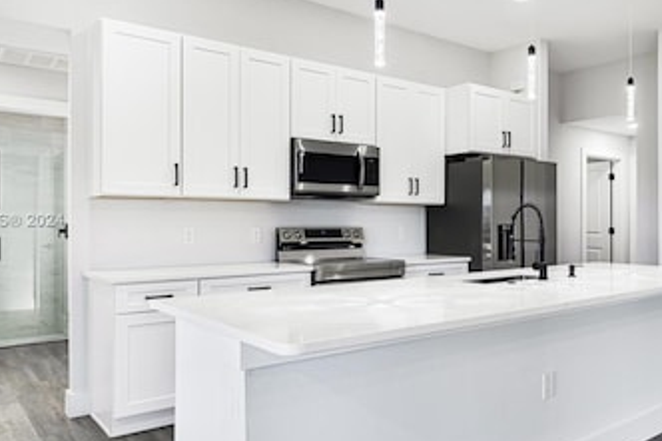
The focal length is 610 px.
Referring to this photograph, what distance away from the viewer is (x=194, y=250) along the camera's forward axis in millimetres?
4502

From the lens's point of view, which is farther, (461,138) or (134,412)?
(461,138)

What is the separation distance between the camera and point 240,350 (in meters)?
1.87

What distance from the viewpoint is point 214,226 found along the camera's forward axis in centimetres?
458

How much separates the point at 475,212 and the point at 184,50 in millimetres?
2559

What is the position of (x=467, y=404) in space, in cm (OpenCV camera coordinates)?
(55, 73, 238)

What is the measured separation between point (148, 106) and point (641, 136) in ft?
15.7

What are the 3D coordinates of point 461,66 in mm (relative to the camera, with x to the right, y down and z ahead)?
(1330, -1557, 6055)

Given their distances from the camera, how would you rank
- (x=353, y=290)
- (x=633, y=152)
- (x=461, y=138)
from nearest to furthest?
(x=353, y=290)
(x=461, y=138)
(x=633, y=152)

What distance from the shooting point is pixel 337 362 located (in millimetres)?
2058

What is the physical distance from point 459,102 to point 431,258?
141 centimetres

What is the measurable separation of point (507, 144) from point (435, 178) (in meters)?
0.82

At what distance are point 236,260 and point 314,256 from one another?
1.82 feet

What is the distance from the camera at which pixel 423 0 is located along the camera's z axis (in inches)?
192

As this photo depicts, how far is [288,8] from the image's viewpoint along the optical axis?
492 cm

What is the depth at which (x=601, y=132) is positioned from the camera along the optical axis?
721 cm

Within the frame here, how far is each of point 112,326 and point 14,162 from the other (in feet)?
11.2

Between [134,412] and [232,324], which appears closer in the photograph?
[232,324]

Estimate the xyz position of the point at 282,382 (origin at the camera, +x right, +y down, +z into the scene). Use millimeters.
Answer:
(-139, 500, 1954)

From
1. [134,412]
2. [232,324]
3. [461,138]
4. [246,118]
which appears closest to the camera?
[232,324]

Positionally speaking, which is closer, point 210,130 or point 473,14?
point 210,130

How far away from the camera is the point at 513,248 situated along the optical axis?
17.0 ft

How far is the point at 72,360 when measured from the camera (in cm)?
416
